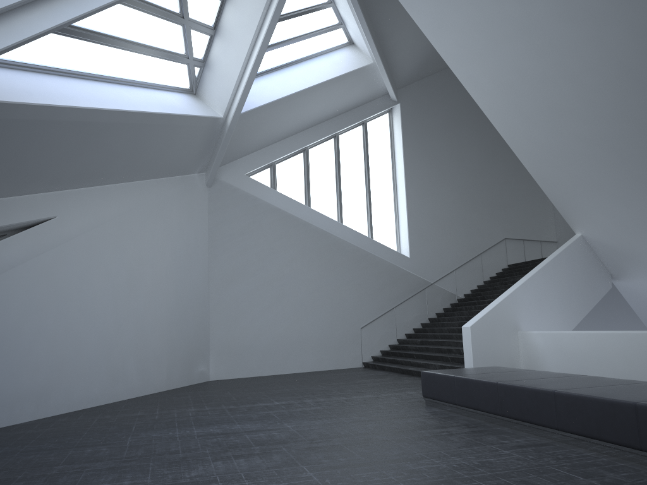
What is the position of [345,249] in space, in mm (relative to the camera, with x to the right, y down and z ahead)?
(752, 244, 18795)

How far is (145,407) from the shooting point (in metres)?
10.6

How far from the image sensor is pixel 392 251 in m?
19.8

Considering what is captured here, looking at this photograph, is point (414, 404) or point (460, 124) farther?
point (460, 124)

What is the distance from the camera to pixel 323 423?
814 centimetres

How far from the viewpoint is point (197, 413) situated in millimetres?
9636

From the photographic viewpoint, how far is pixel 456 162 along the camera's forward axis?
22.2 metres

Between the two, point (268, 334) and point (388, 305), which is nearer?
point (268, 334)

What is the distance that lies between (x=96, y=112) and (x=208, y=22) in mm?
4437

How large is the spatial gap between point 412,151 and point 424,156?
22.5 inches

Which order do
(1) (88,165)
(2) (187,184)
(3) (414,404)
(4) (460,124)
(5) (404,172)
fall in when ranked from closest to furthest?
(3) (414,404)
(1) (88,165)
(2) (187,184)
(5) (404,172)
(4) (460,124)

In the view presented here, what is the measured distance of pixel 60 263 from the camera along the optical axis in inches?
413

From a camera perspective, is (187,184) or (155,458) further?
(187,184)

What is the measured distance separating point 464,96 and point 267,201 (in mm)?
10465

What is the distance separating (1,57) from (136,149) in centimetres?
352

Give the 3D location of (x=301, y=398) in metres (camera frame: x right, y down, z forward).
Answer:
(-0.44, 3.09, 11.11)

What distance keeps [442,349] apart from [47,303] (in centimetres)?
1000

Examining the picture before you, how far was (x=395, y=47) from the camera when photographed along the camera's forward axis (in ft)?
60.6

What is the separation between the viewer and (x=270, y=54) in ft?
52.9

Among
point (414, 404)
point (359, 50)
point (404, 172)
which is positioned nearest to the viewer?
point (414, 404)

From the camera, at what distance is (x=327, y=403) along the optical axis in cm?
1023

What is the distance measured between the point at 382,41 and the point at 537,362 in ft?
35.1

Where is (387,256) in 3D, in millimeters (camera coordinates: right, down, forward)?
(2254, 500, 19693)
